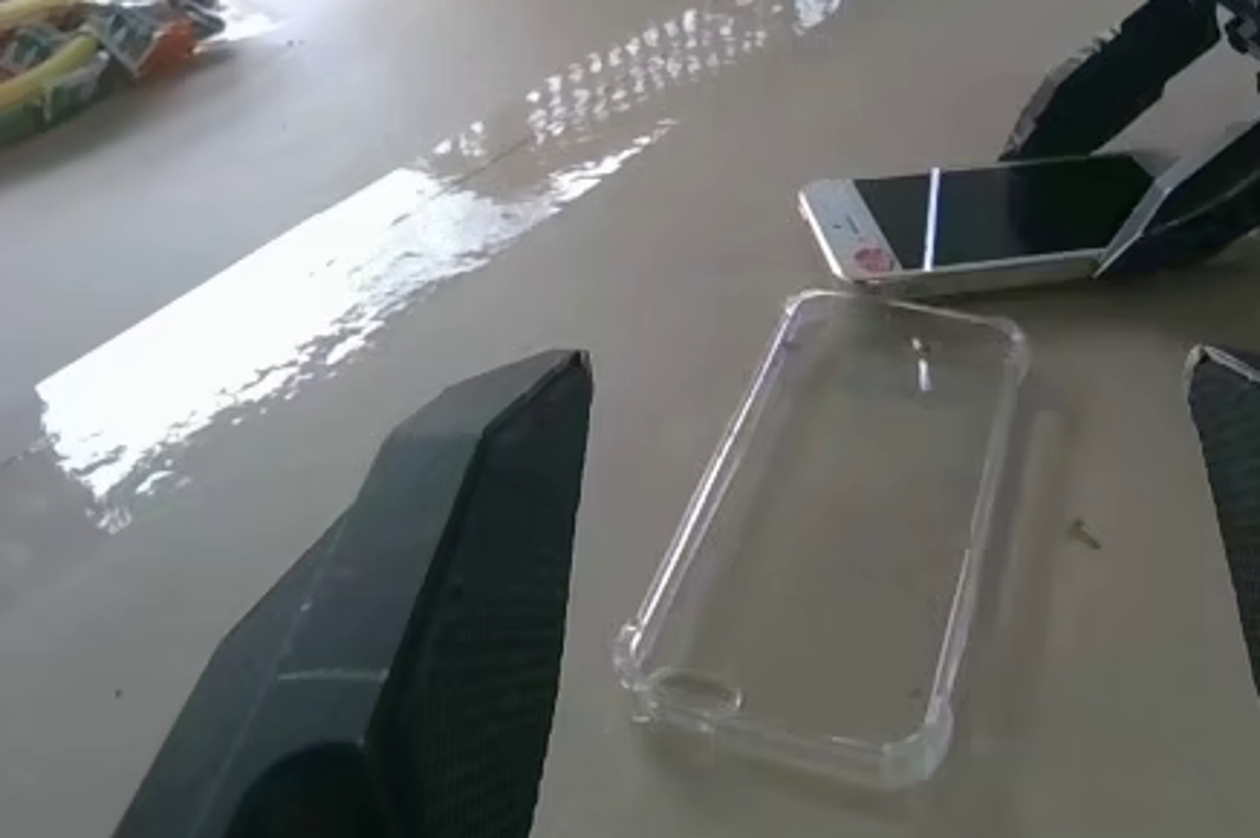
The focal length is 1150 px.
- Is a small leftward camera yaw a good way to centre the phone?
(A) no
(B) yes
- A
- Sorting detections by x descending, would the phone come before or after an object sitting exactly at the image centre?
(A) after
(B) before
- B
